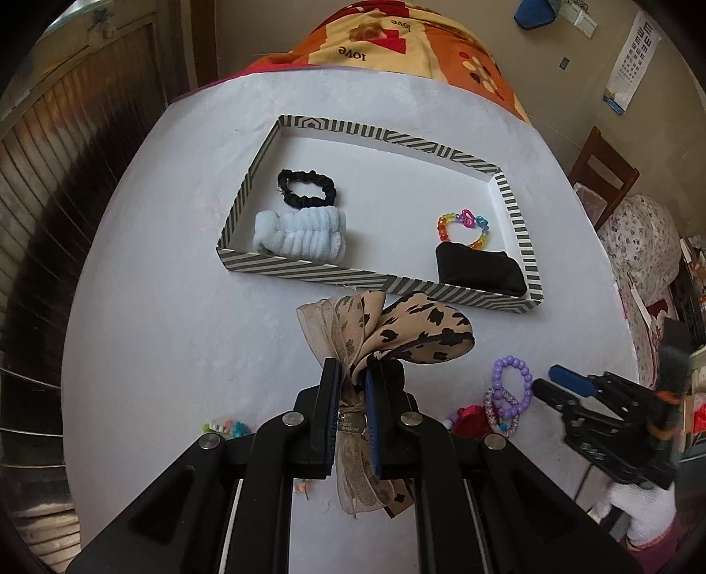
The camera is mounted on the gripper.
Question: Would a depth camera at this viewpoint give the leopard-print bow located at <351, 330> a greater depth reading than the black scrunchie located at <285, 176>?
Answer: no

Question: If pixel size alone were used to judge real size, would that method overestimate or underestimate the leopard-print bow located at <351, 330> relative to the black scrunchie located at <285, 176>?
Answer: overestimate

Question: Panning which way, left or right, would carry the striped tray located at <246, 262> out of view before it ever reaches the centre?
Answer: right

